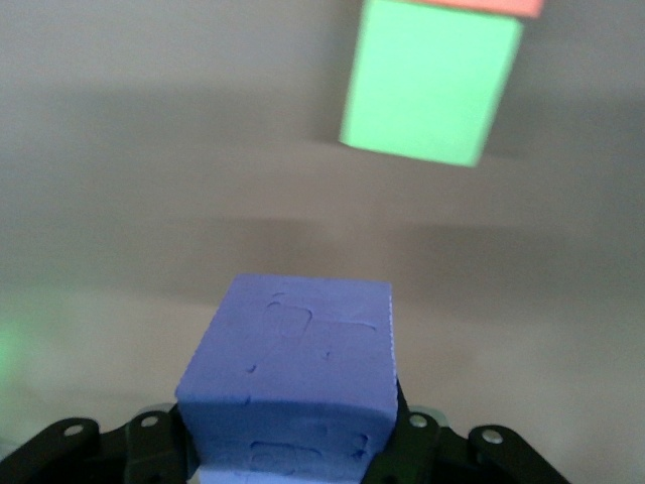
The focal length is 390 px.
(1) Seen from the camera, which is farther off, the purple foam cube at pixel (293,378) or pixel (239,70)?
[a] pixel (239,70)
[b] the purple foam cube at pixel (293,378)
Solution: [a] pixel (239,70)
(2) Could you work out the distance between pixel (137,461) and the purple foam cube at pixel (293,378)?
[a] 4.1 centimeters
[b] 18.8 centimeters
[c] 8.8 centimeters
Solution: [a] 4.1 centimeters
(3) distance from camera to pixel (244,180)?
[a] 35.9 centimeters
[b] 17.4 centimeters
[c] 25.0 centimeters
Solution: [c] 25.0 centimeters
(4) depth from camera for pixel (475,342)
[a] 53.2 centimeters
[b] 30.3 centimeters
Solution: [b] 30.3 centimeters
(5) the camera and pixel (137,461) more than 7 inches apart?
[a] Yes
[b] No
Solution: [b] No
